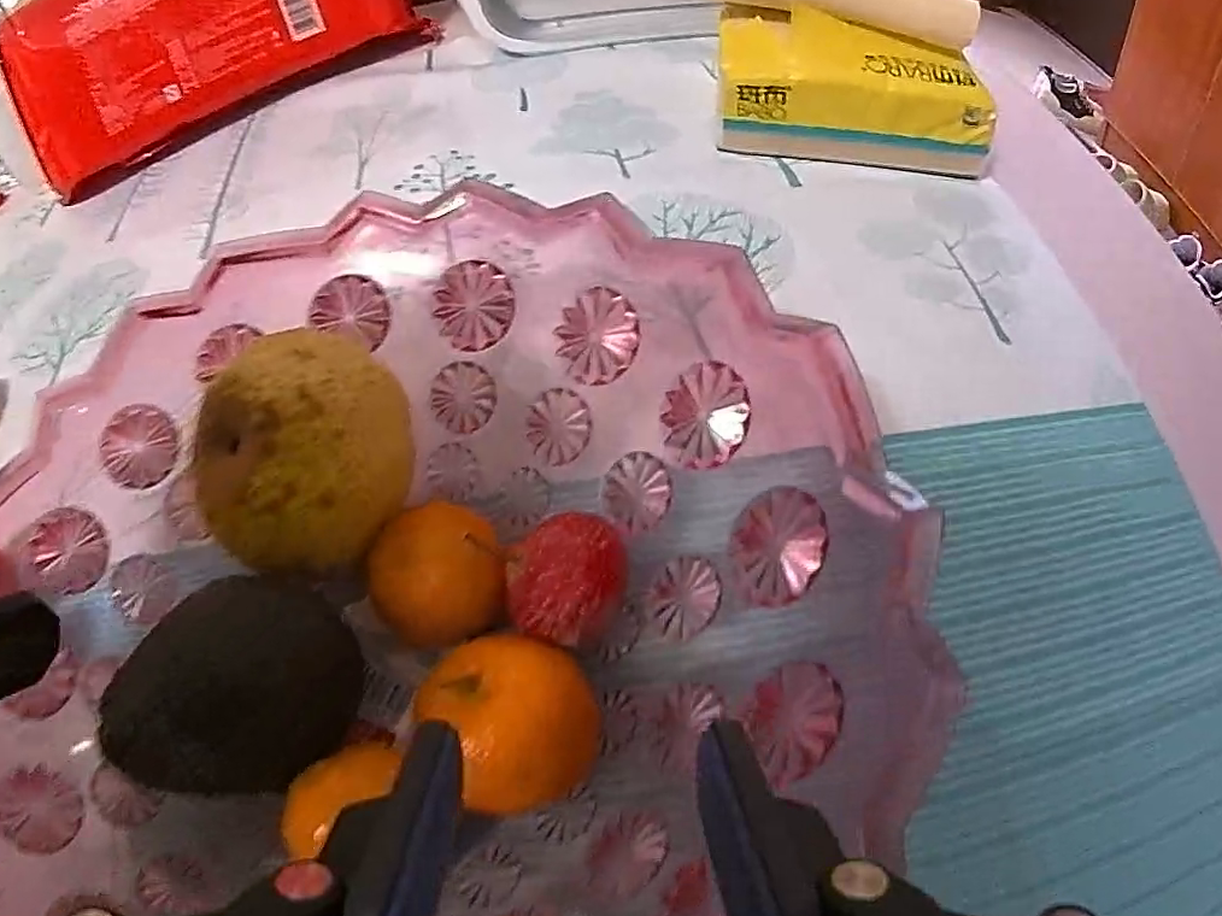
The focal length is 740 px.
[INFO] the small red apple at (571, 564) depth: 181 mm
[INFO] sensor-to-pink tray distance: 217 mm
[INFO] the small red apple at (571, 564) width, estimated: 30 mm
